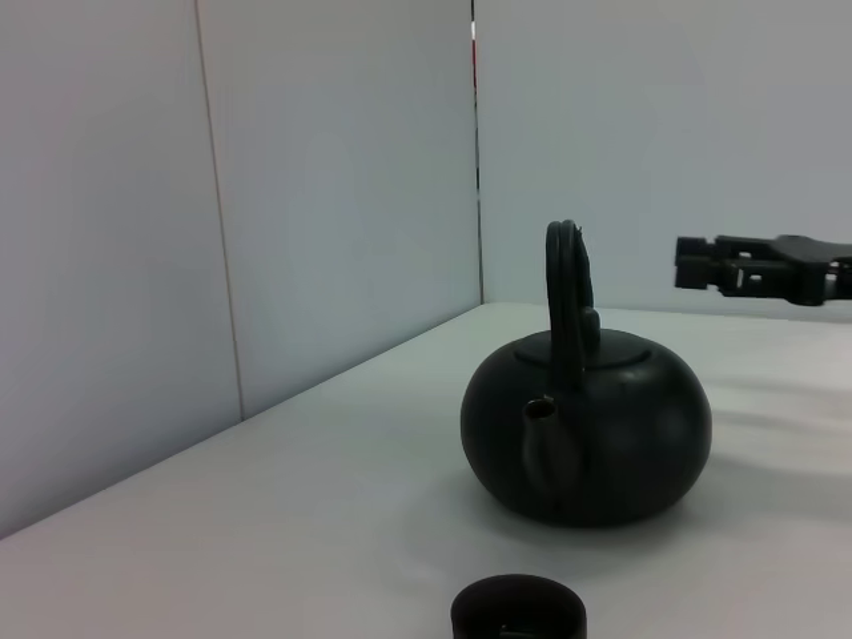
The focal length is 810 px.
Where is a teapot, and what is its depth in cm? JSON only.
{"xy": [587, 433], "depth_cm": 39.2}
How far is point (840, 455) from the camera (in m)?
0.499
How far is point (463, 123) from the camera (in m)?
0.898
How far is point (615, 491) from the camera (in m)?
0.399
